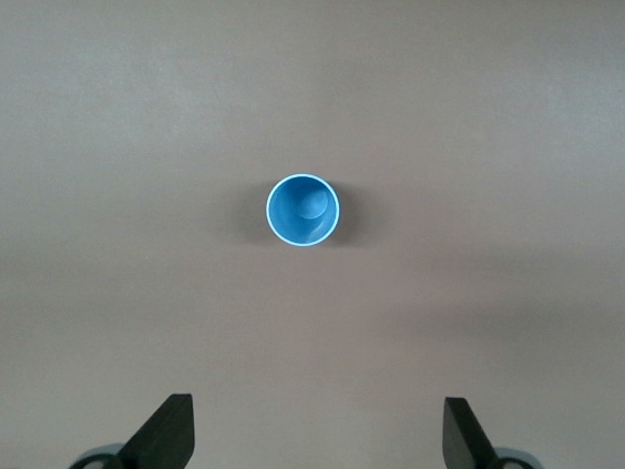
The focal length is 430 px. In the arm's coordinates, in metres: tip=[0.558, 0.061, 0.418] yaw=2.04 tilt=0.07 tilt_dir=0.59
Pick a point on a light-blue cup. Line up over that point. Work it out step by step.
Light-blue cup: at (301, 203)
Going straight down, the gripper lands at: (336, 236)
Gap right in the image: about -0.044 m
Gap up in the image: about 0.045 m
Image right, in the arm's axes = (cos(yaw), sin(yaw)) = (cos(2.04), sin(2.04)) = (-0.452, 0.892)
Image up, in the arm's axes = (-sin(yaw), cos(yaw)) = (-0.892, -0.452)
Move = gap right * image right + gap up * image up = -0.044 * (-0.452, 0.892) + 0.045 * (-0.892, -0.452) = (-0.020, -0.060) m
New position = tip + move = (0.558, 0.061) + (-0.020, -0.060) = (0.538, 0.001) m
Length of the move = sqrt((-0.020)^2 + (-0.060)^2) = 0.063 m
Lined up before moving (within 0.02 m)? 0.063 >= 0.02, so no
